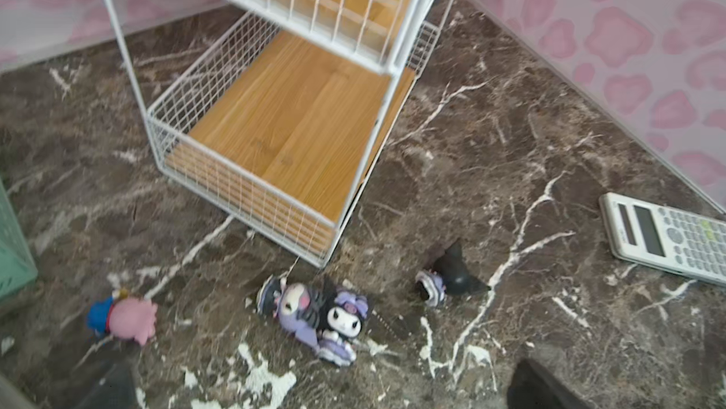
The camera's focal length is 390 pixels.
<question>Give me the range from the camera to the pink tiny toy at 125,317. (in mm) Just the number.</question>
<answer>308</answer>
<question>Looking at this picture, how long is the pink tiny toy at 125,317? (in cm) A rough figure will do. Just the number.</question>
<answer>5</answer>
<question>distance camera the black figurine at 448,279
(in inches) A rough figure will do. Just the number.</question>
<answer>14</answer>
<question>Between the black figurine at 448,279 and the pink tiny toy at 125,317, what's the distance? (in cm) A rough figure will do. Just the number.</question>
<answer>28</answer>
